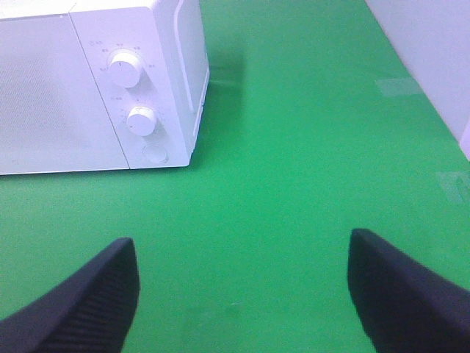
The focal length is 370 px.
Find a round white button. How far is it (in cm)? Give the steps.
Location: (141, 121)
Edge pixels: (129, 114), (155, 127)
Apparent span = sqrt((155 - 129)^2 + (127 - 114)^2) = 29 px
Actual span ≈ 3.5 cm
Depth = focal length * actual span / apparent span = 370 * 3.5 / 29 = 44.7 cm
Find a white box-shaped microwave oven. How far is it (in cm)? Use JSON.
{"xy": [105, 77], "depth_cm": 44.6}
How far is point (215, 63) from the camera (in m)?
0.785
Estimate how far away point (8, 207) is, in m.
0.510
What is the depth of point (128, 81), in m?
0.432
